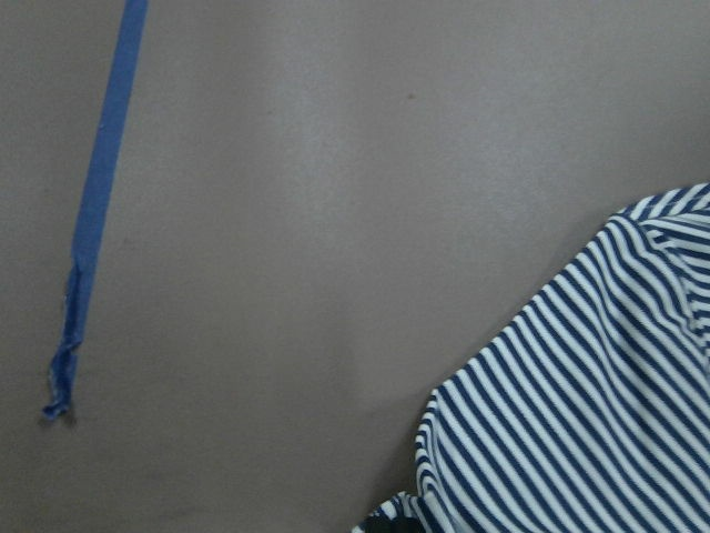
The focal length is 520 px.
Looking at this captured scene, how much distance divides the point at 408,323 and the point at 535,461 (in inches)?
2.59

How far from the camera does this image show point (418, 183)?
0.215 metres

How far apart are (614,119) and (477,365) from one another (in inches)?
5.41

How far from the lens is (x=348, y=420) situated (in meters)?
0.182

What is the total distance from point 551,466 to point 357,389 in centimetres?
7.4

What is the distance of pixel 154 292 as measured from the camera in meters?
0.187

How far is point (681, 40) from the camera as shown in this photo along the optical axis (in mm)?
258

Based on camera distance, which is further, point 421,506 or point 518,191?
point 518,191

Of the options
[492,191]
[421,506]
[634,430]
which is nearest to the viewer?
[421,506]

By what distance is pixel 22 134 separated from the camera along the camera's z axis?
0.654ft

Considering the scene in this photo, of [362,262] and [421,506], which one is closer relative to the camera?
[421,506]

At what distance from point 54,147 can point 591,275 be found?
0.707ft

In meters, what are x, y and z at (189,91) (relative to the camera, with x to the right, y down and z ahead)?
(-0.069, -0.074, 0.214)

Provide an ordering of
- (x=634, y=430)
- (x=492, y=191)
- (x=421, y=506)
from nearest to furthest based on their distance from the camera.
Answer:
(x=421, y=506), (x=634, y=430), (x=492, y=191)

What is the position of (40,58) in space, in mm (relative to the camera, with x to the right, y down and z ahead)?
(-129, -86, 210)

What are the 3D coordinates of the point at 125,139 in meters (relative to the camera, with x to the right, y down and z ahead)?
(-0.091, -0.051, 0.204)

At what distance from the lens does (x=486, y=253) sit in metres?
0.209

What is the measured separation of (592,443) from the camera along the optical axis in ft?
0.614

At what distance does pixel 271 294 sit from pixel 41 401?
84mm

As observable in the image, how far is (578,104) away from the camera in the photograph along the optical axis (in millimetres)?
238

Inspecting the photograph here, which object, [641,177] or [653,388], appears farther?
[641,177]

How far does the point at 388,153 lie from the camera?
217 millimetres

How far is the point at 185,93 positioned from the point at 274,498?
0.160 m
